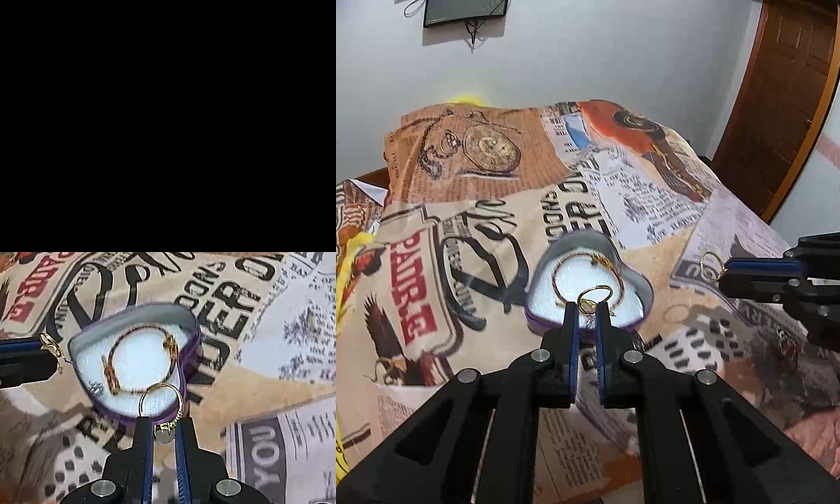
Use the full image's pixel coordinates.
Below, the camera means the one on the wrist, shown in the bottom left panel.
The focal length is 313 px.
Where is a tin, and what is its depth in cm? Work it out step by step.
Position in the image: (193, 346)
Edge pixels: (85, 392), (201, 342)
Apparent size = sqrt((201 - 85)^2 + (392 - 342)^2) = 126 px
True size ≈ 9.2 cm
Depth = focal length * true size / apparent size = 313 * 9.2 / 126 = 22.9 cm
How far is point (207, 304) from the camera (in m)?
0.276
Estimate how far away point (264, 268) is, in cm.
29.6
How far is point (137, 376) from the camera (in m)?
0.222
